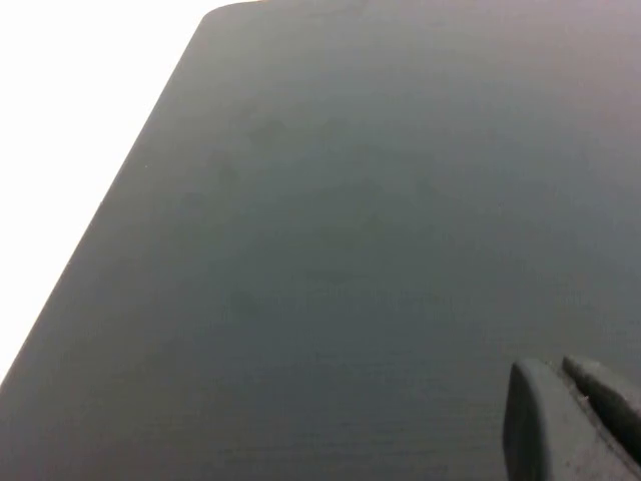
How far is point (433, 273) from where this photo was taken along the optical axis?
0.247m

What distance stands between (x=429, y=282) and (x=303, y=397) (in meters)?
0.071

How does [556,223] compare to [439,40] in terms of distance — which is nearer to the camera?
[556,223]

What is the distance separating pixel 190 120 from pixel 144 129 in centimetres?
2.8

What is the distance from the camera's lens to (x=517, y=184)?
0.289m

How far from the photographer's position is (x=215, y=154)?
0.339 meters

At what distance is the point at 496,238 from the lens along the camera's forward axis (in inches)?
10.24

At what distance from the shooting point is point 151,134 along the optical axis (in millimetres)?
363

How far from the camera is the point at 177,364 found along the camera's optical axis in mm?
225

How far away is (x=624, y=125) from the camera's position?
32.0 cm

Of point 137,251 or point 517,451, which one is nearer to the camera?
point 517,451

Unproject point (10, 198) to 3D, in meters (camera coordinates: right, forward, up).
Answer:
(-0.166, 0.326, 0.025)

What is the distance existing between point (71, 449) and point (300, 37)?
348 mm

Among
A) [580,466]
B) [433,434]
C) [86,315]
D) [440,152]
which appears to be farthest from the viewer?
[440,152]

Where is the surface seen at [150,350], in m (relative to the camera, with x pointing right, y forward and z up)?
(-0.065, 0.232, -0.039)

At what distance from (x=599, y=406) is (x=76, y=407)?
179 millimetres

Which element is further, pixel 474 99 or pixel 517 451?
pixel 474 99

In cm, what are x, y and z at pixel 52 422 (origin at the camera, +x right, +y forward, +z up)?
(-9.3, 21.1, -6.0)

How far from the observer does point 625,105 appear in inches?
13.31

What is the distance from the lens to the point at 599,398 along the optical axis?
95 millimetres

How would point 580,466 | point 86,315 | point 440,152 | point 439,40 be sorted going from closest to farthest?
point 580,466 < point 86,315 < point 440,152 < point 439,40

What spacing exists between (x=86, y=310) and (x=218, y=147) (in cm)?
12.9

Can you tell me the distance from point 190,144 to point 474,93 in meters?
0.170
